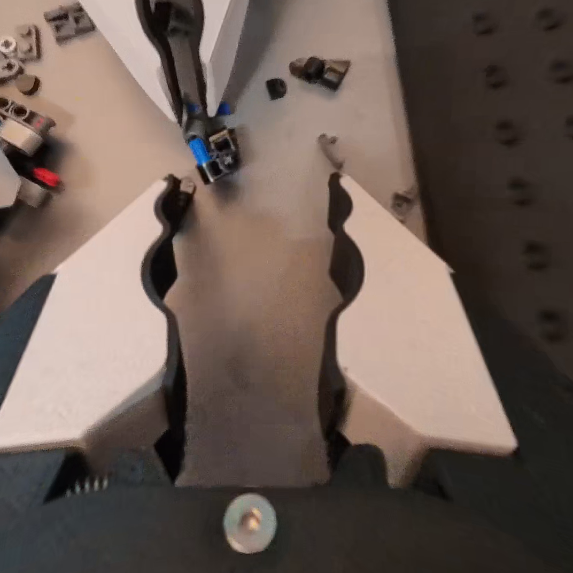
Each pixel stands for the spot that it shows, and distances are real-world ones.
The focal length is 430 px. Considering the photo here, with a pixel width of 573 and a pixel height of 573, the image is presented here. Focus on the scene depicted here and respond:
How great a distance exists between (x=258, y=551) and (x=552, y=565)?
1.32 inches

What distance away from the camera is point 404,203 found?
163 mm

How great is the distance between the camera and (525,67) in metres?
0.150

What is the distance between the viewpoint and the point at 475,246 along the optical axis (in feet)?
0.487

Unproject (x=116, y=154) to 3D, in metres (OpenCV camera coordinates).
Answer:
(-0.068, -0.054, 0.160)

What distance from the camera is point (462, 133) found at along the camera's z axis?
15.0 cm

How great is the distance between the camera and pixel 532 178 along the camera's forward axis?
0.483 ft

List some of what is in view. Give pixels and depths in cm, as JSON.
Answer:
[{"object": "small black-and-blue lego sub-assembly", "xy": [213, 149], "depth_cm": 14.2}]

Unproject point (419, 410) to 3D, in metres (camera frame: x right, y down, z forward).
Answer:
(0.020, 0.017, 0.071)

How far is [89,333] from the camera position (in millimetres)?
77

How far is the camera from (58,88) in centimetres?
16.0

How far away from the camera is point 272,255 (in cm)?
16.0
